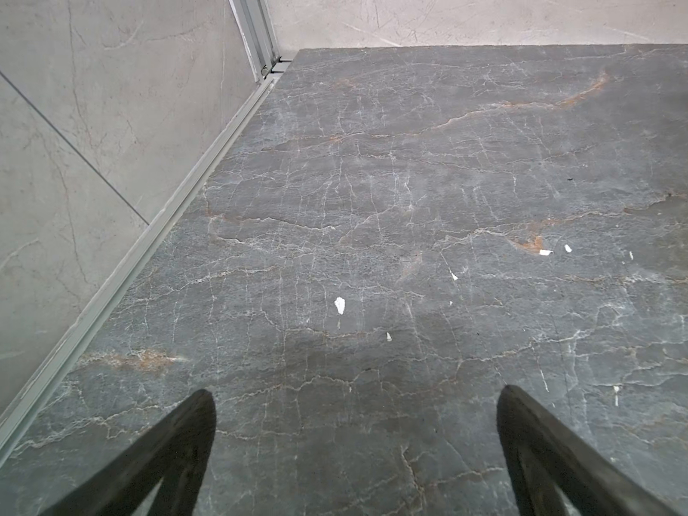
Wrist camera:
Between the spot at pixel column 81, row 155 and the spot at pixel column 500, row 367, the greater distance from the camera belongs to the spot at pixel column 81, row 155.
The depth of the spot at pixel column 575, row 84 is 26 centimetres.
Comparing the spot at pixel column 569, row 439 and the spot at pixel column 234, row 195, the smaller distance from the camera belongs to the spot at pixel column 569, row 439.
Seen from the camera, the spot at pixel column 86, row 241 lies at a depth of 25 centimetres.
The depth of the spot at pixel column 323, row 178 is 24 centimetres.
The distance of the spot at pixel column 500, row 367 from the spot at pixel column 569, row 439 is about 8 centimetres.
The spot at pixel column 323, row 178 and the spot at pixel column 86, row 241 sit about 20 centimetres from each other.
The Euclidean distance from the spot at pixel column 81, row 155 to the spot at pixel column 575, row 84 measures 44 centimetres.
